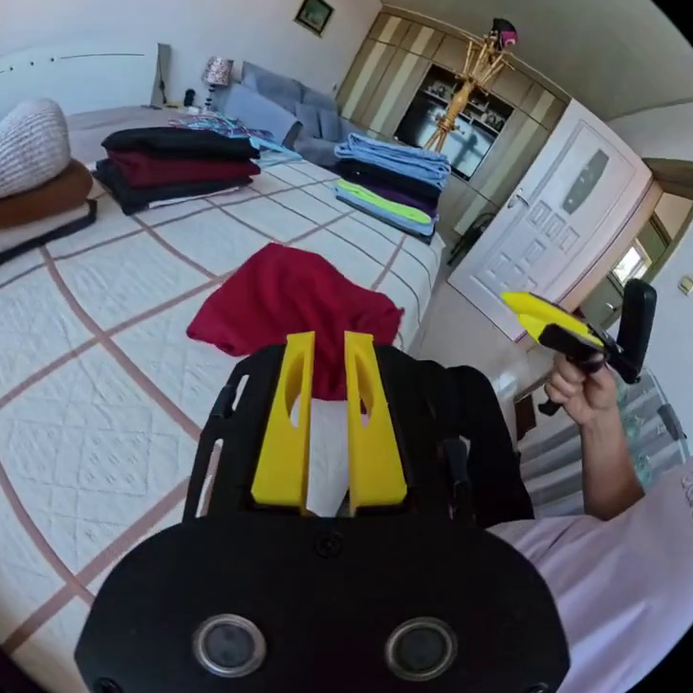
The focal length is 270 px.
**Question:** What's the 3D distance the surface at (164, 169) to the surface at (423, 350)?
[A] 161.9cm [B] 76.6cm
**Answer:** A

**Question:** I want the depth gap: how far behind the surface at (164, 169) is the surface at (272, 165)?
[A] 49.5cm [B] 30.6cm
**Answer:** A

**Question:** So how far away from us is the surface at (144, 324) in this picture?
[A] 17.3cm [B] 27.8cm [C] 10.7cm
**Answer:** B

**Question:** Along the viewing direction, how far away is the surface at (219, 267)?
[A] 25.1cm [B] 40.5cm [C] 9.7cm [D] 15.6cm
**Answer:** B

